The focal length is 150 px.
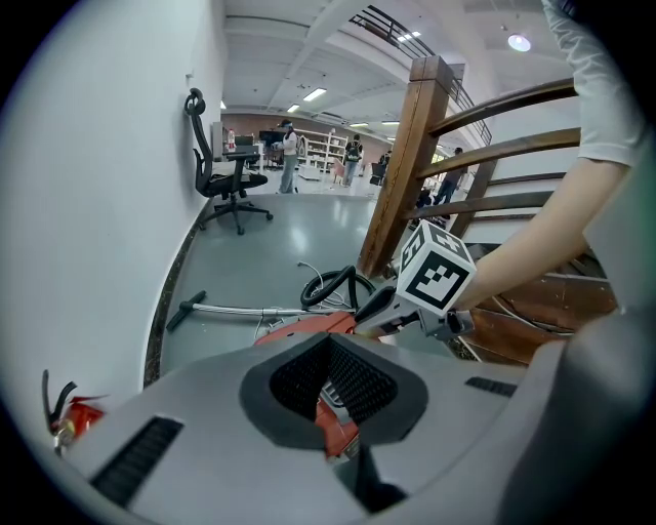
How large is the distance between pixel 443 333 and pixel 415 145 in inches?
30.05

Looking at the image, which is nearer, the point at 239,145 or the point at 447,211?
the point at 447,211

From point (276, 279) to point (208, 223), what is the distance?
106.6cm

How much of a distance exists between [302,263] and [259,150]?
4.670 meters

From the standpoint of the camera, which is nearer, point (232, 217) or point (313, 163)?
point (232, 217)

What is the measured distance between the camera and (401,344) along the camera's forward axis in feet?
2.271

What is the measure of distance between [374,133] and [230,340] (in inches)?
291.22

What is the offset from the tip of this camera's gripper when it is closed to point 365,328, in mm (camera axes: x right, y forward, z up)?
(51, 113, -54)

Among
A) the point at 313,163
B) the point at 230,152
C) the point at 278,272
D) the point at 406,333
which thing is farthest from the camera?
the point at 313,163

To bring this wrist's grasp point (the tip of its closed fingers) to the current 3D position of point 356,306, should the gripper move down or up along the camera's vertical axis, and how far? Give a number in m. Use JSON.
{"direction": "down", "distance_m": 0.194}

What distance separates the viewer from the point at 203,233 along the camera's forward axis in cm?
114.5

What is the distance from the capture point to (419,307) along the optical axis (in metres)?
0.153

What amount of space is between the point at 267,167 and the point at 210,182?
17.557 ft

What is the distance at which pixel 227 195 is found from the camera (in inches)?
46.82

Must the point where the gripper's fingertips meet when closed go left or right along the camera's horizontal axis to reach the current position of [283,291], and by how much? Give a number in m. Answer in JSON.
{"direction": "left", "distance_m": 0.251}

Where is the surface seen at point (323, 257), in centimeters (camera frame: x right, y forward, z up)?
(-2.8, 114.2, 0.8)

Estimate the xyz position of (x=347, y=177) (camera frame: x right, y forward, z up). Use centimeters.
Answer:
(65.1, 449.8, 254.2)

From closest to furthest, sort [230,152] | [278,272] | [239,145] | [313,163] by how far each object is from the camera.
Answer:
[278,272], [230,152], [239,145], [313,163]

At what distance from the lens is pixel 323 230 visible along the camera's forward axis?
1.507 meters

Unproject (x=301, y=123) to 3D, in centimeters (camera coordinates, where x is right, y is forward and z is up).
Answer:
(-98.3, 484.4, 527.5)

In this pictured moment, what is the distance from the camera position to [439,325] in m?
0.151

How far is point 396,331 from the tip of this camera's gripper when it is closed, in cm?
14.1

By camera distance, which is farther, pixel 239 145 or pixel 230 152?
pixel 239 145

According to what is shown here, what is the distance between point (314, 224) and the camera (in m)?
1.589

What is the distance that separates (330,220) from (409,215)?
108.0 centimetres

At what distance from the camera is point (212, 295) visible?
712 millimetres

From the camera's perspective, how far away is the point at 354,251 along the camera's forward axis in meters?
1.283
